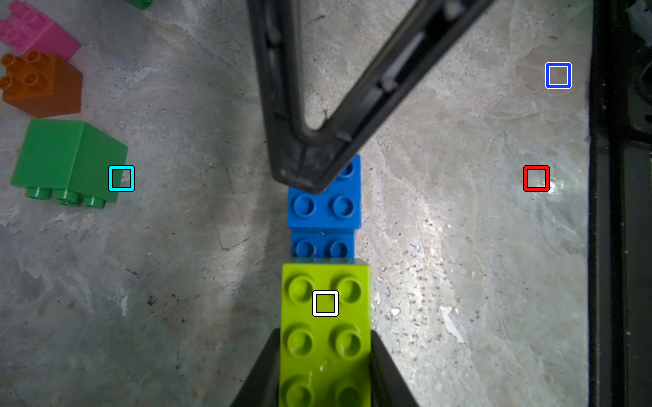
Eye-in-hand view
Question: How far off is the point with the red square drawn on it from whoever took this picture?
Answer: 0.156 m

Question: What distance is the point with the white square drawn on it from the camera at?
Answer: 0.079 m

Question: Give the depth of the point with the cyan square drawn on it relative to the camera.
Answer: 0.157 m

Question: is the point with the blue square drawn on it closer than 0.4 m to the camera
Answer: yes

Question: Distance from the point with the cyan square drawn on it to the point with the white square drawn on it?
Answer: 0.168 m

